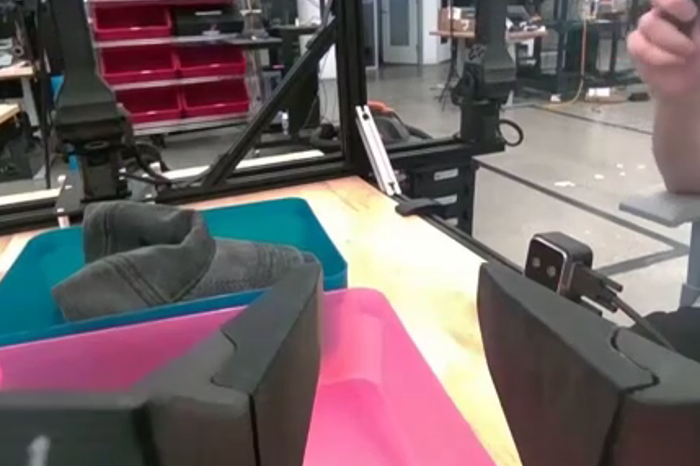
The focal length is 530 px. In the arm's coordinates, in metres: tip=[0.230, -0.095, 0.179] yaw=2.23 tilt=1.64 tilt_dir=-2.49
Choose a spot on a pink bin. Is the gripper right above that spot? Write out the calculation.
Pink bin: at (400, 357)
Where the gripper would land: below the picture
Offset right in the picture ≈ 0.013 m
Offset up in the picture ≈ 0.187 m
Picture right, in the arm's axes = (cos(yaw), sin(yaw)) = (cos(2.23), sin(2.23)) = (-0.612, 0.790)
Picture up, in the arm's axes = (-sin(yaw), cos(yaw)) = (-0.790, -0.612)
Move = offset right × picture right + offset up × picture up = 0.013 × (-0.612, 0.790) + 0.187 × (-0.790, -0.612) = (-0.156, -0.104) m
Goal = tip + move = (0.230, -0.095) + (-0.156, -0.104) = (0.074, -0.199) m
Length of the move = √((-0.156)² + (-0.104)²) = 0.187 m
Lined up (within 0.02 m)? 0.187 ≥ 0.02, so no
